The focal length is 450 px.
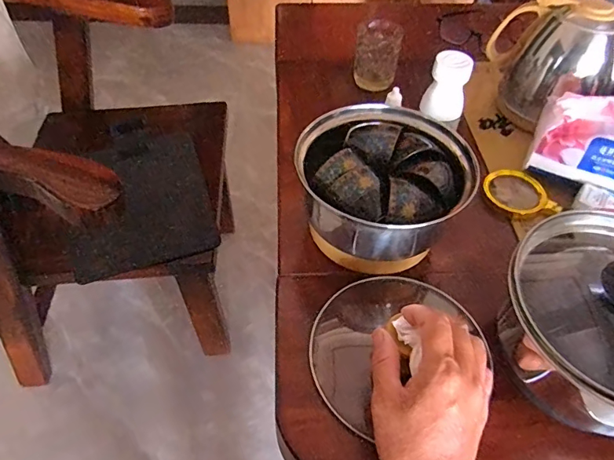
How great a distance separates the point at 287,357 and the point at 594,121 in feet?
1.344

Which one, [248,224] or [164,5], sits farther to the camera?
[248,224]

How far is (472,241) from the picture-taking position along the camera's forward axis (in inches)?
19.69

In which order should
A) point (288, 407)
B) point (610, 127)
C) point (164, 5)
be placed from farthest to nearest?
point (164, 5), point (610, 127), point (288, 407)

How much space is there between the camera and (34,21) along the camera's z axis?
873mm

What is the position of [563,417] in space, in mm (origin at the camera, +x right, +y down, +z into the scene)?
(197, 144, 349)

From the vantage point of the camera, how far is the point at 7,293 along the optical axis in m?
0.772

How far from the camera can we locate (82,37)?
0.930 m

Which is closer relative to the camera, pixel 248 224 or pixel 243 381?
pixel 243 381

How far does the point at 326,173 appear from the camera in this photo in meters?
0.401

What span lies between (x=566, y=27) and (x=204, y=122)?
71.0 centimetres

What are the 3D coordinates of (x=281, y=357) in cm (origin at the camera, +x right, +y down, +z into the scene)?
(-2.2, 11.1, 39.6)

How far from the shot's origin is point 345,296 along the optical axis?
447mm

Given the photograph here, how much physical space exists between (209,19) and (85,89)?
4.295ft

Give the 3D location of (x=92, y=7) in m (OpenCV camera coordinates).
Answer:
(-0.415, -0.430, 0.878)

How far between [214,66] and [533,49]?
5.021ft

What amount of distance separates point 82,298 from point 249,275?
43.3 cm

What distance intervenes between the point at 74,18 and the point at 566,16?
85.7 cm

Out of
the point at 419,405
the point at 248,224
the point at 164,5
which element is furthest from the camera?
the point at 248,224

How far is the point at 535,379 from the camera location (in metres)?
0.360

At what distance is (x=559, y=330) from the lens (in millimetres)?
380

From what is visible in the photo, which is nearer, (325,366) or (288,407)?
(288,407)

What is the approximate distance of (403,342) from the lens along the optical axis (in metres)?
0.353
